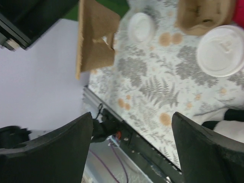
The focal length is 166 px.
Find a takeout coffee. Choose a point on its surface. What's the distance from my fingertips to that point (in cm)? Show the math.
Where the fingertips would meet: pixel (132, 113), depth ~ 14.9 cm
Takeout coffee: pixel (223, 50), depth ~ 28.0 cm
Forward = object depth - fingertip depth = 28.0 - 14.9 = 13.1 cm
Right of the fingertips ~ 15.5 cm
Down from the fingertips ~ -9.2 cm
Distance = sqrt(forward**2 + right**2 + down**2) = sqrt(13.1**2 + 15.5**2 + (-9.2)**2) = 22.3 cm
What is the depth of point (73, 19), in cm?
51.5
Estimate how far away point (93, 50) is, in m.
0.170
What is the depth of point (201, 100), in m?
0.420
